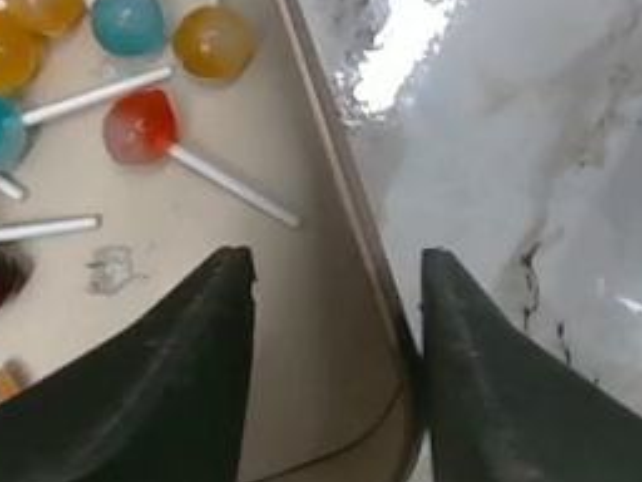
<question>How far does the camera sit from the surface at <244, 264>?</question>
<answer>Around 0.141 meters.</answer>
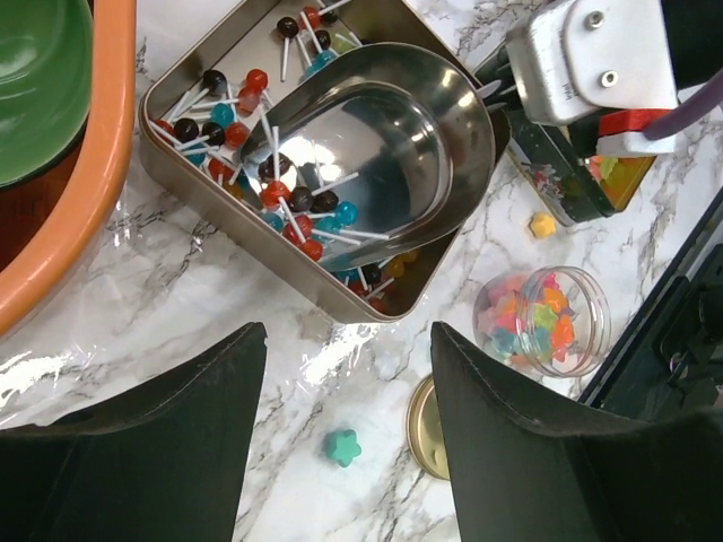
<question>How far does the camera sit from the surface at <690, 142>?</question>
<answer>Around 0.535 meters.</answer>
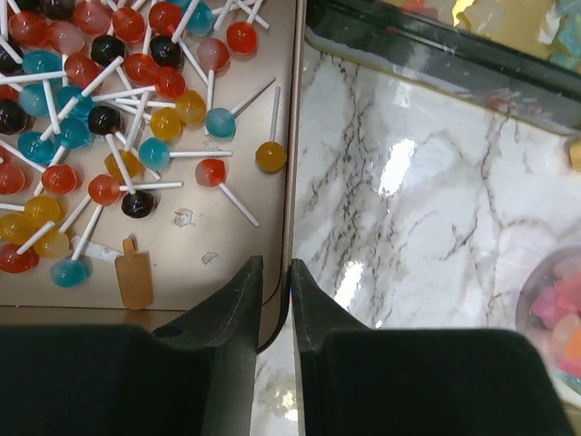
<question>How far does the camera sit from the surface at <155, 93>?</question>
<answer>Around 0.163 meters.</answer>
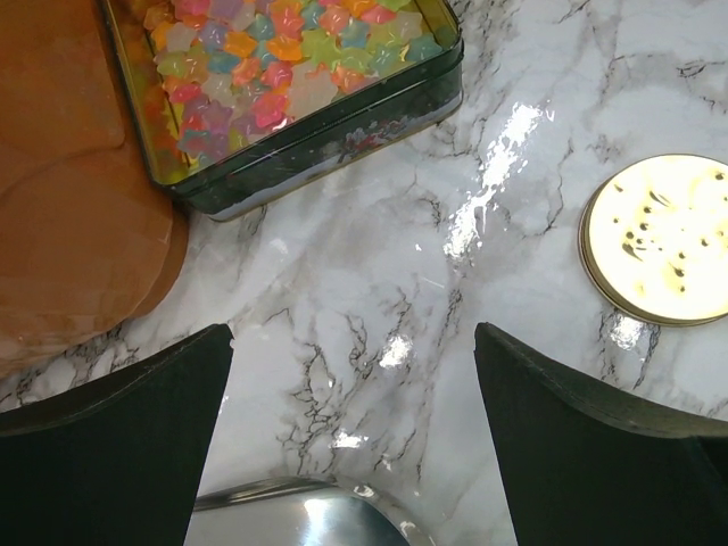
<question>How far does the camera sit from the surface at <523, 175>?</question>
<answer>Around 0.240 meters.</answer>
